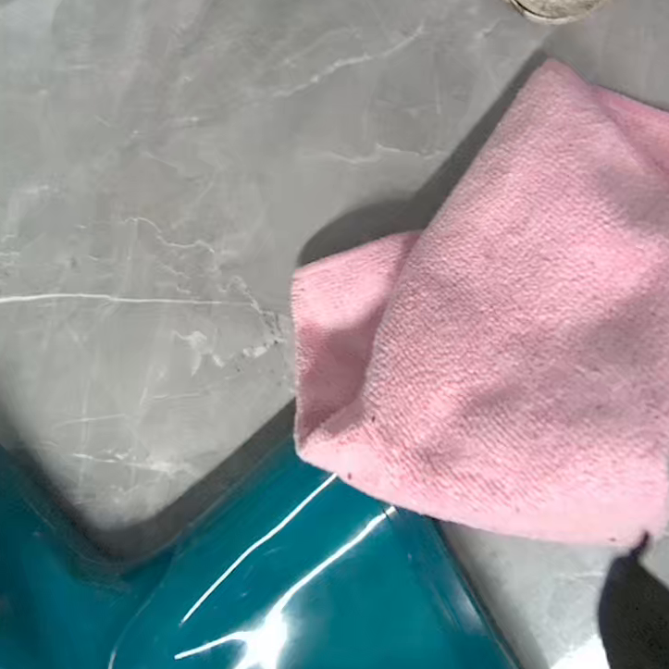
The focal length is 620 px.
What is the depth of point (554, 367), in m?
0.248
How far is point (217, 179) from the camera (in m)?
0.353
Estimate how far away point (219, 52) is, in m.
0.353
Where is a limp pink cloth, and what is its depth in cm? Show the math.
Location: (499, 337)
Endpoints: (457, 521), (544, 66)
Span in the image = √((544 − 457)² + (521 − 66)²) = 463 px
Real span ≈ 18.3 cm
Depth = focal length × real span ÷ span in the image = 620 × 18.3 ÷ 463 = 24.5 cm
